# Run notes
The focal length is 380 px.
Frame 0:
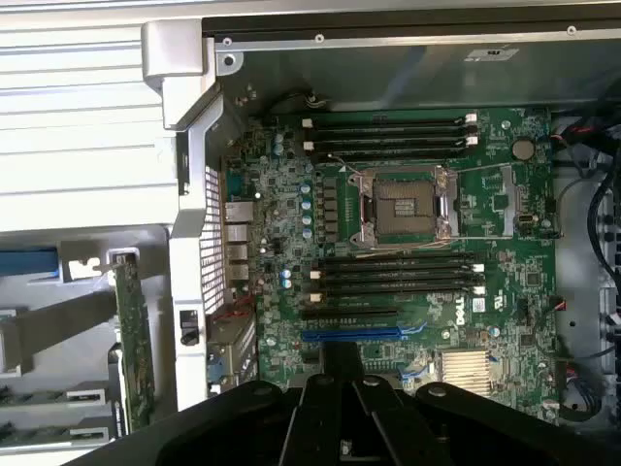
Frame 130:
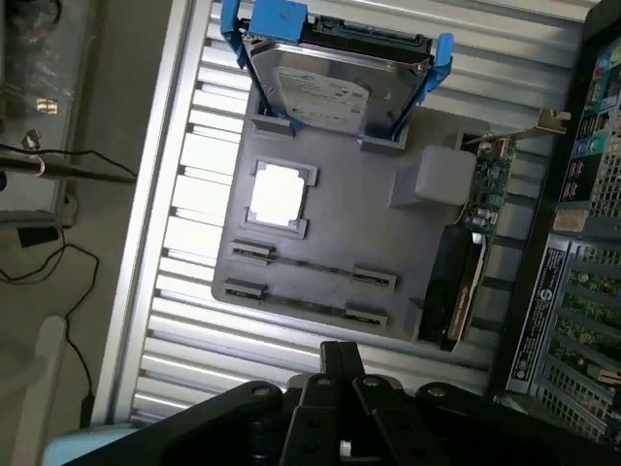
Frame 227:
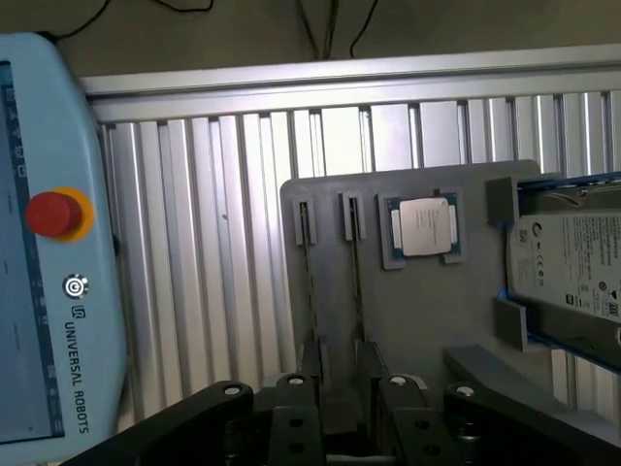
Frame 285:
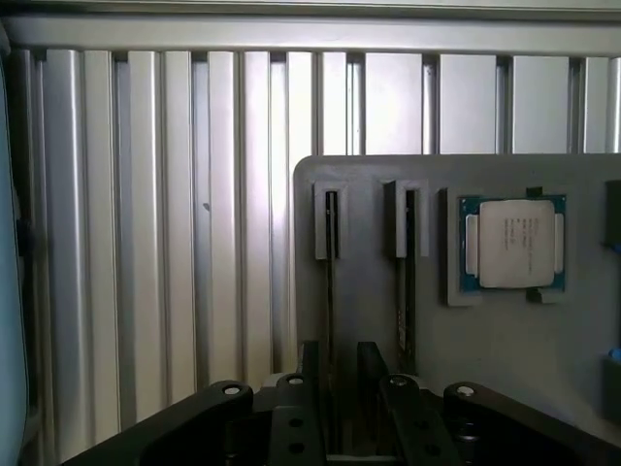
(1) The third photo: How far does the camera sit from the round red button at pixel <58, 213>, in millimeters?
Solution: 239 mm.
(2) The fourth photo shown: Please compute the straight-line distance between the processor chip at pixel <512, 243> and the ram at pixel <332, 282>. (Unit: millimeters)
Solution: 89 mm.
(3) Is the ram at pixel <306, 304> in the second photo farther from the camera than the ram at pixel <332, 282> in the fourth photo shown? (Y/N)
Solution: Y.
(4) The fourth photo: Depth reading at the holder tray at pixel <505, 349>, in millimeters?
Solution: 198 mm.
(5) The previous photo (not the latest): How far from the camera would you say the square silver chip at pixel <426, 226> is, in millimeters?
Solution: 287 mm.
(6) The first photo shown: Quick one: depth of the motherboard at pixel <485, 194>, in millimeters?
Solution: 355 mm.
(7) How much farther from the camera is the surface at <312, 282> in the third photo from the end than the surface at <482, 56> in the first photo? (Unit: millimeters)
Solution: 113 mm.
